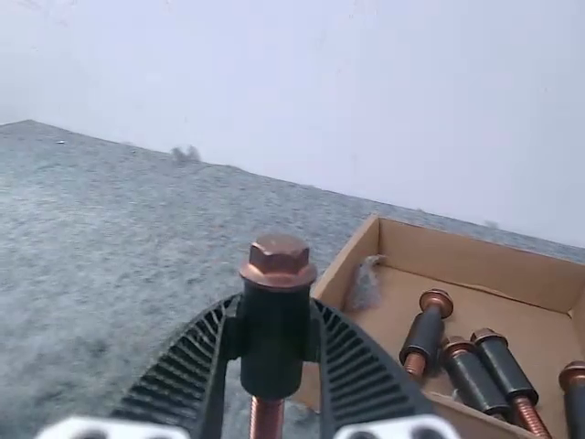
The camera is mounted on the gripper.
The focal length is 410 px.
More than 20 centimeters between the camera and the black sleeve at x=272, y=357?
nope
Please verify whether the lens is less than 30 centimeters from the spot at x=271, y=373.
yep
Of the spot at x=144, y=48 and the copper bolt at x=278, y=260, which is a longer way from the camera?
spot at x=144, y=48
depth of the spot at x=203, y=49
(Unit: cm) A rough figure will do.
50
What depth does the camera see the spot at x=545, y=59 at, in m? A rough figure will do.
0.36
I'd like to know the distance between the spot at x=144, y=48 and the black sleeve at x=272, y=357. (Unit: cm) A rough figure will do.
52
